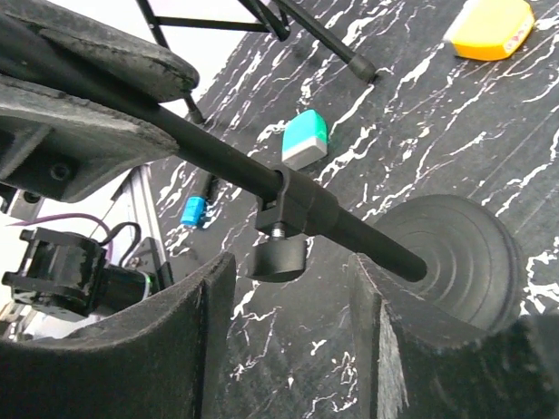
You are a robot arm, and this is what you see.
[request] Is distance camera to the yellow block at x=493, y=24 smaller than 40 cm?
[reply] yes
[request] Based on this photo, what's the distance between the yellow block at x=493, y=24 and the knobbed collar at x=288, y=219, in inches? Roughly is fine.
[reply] 9 in
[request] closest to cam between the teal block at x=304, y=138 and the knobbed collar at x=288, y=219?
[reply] the knobbed collar
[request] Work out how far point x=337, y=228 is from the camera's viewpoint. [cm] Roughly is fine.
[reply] 17 cm
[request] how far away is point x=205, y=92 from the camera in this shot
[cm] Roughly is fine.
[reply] 66 cm
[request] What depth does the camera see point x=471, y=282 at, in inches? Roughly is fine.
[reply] 9 in
